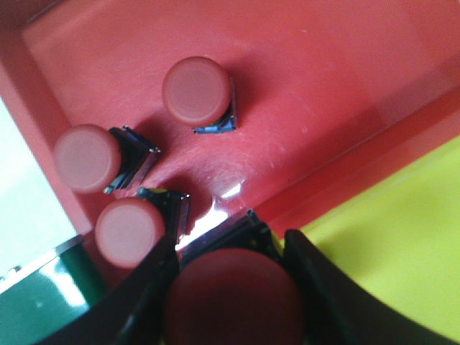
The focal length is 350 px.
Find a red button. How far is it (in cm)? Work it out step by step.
Pixel: (197, 85)
Endpoints: (162, 92), (231, 92)
Apparent span = 231 − 162 = 69 px
Physical span ≈ 3.8 cm
Depth = focal length × physical span / apparent span = 350 × 3.8 / 69 = 19.3 cm
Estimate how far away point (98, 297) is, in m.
0.211
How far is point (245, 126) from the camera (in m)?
0.262
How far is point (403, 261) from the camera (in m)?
0.249
